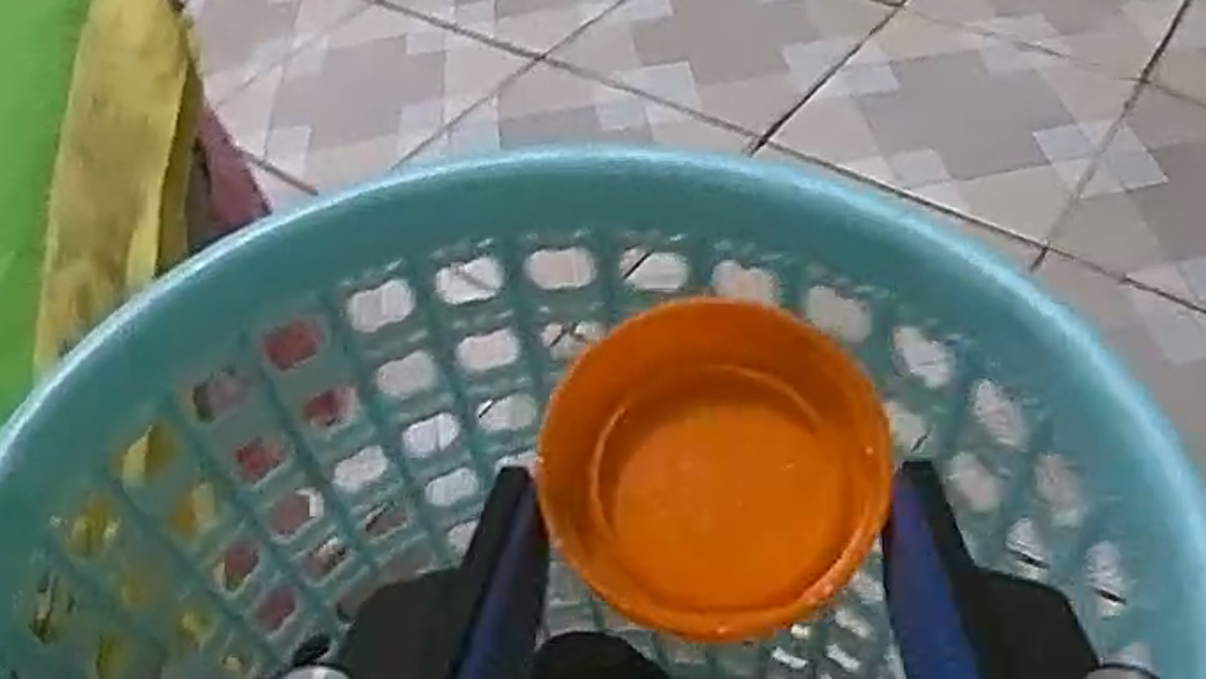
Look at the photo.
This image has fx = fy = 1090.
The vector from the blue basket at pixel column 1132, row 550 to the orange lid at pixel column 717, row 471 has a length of 0.105 m.
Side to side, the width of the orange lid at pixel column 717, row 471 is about 0.039 m.
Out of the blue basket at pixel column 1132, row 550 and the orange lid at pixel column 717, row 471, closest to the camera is the orange lid.
